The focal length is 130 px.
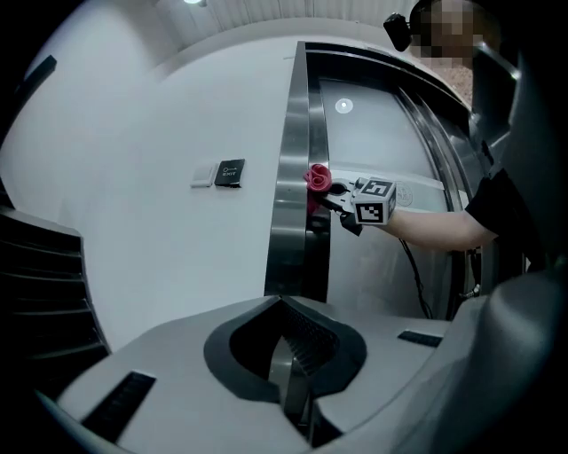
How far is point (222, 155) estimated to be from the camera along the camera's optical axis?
39.7 centimetres

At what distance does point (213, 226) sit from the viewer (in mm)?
338

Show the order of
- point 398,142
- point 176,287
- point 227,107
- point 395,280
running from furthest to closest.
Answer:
point 398,142 → point 227,107 → point 395,280 → point 176,287

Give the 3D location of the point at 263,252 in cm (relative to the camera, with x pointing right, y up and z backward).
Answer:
(-5.2, -6.9, -30.7)

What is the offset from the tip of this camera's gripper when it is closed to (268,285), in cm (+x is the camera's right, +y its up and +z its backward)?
(-4.3, -7.6, -14.7)

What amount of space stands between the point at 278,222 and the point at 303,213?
0.190 ft

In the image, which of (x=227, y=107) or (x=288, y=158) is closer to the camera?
(x=288, y=158)

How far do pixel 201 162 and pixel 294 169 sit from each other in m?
0.338

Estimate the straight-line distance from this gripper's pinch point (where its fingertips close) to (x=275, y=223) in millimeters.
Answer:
185

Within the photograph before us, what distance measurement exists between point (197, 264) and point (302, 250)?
0.283 m

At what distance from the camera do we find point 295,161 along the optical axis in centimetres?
31.5

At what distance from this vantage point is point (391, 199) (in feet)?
0.698

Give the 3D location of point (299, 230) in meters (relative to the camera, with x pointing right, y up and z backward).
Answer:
(0.029, -0.017, -0.274)

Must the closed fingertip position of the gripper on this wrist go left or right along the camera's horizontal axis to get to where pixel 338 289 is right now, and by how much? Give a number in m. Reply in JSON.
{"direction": "right", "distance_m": 0.181}

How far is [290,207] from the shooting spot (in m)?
0.287

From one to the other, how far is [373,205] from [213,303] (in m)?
0.425

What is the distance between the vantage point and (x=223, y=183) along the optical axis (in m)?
0.359

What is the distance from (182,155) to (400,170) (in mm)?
983

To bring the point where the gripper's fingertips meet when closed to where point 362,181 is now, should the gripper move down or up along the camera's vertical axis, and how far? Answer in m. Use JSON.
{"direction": "up", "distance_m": 0.144}

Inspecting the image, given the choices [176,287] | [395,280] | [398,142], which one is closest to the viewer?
[176,287]

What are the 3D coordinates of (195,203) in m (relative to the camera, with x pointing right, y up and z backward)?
(-0.275, 0.059, -0.363)

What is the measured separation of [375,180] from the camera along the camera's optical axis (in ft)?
0.794

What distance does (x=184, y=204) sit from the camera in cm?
36.8

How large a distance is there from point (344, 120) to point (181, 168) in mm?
843

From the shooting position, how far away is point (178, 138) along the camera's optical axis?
464 millimetres

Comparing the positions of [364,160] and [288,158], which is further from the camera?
[364,160]

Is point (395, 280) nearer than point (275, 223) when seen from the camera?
No
